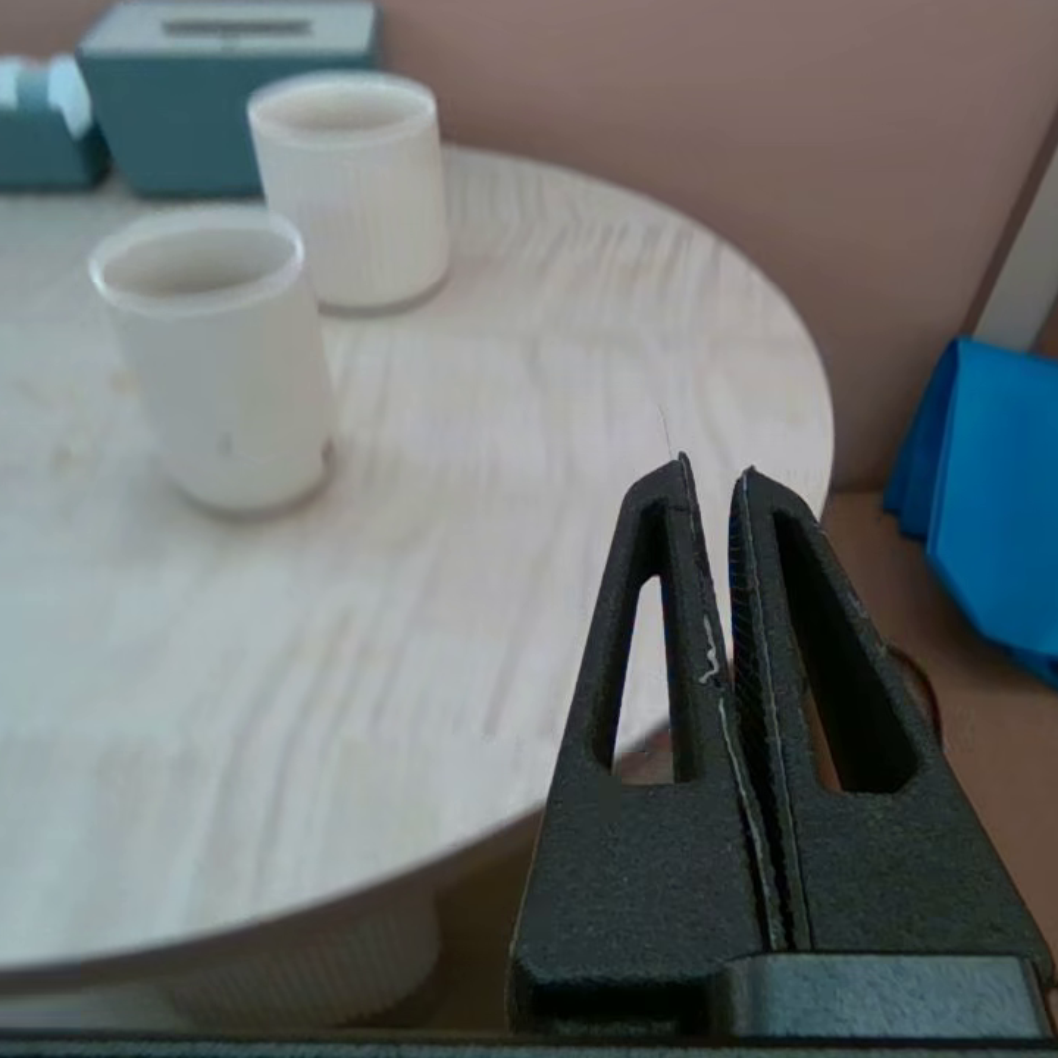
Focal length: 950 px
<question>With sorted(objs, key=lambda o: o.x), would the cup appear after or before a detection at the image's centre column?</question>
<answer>before</answer>
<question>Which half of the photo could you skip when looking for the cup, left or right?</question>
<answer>right</answer>
